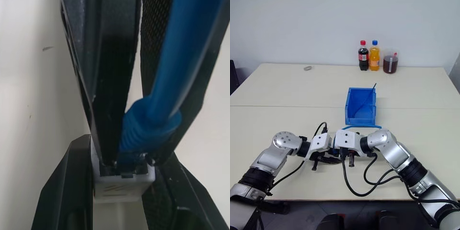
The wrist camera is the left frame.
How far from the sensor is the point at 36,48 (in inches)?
5.56

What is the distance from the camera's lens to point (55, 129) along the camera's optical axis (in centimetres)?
11.5

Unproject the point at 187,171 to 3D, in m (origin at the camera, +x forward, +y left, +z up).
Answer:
(0.071, -0.023, -0.018)

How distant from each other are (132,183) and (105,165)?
11mm

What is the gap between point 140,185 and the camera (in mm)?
73

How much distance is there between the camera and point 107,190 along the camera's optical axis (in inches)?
2.94

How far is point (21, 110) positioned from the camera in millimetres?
119

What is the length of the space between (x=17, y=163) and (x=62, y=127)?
2.9 cm

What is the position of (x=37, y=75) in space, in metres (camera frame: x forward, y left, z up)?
(0.131, 0.047, 0.024)

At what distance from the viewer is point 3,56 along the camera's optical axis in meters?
0.136

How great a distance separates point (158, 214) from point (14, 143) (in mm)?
79

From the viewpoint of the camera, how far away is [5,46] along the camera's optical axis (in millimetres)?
140

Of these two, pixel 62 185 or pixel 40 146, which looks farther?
pixel 40 146

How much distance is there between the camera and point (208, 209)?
0.204ft

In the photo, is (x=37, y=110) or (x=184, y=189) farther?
(x=37, y=110)

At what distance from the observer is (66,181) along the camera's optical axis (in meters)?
0.063

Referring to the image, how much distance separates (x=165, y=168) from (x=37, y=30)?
128 millimetres

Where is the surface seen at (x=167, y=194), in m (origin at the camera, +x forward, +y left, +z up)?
(0.064, -0.015, -0.023)
